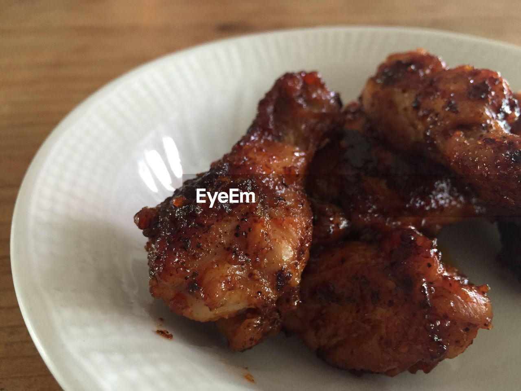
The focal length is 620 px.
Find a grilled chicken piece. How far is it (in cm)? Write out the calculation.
Pixel: (245, 234)
Edge pixels: (197, 320), (316, 74)
Size in the image = √((316 − 197)² + (320 − 74)²) = 273 px
Actual size ≈ 8.0 cm
Depth = focal length × actual size ÷ size in the image = 620 × 8.0 ÷ 273 = 18.2 cm
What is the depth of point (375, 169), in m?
0.226
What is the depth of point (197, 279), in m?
0.173
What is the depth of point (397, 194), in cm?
22.0
